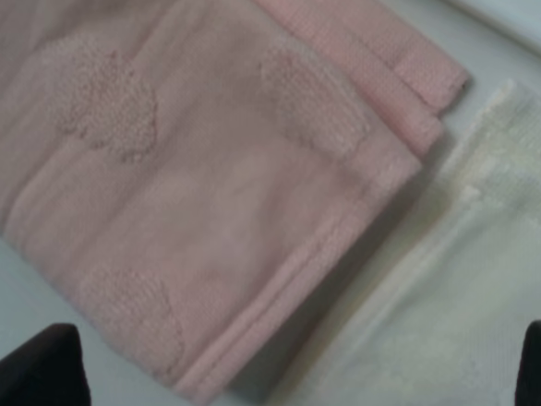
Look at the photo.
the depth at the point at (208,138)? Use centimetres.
16.6
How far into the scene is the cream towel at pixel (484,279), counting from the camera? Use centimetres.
16.5
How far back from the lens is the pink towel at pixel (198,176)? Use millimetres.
167
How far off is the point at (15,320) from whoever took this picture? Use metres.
0.198
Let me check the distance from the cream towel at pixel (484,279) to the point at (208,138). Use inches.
3.6
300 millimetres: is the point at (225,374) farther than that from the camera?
no
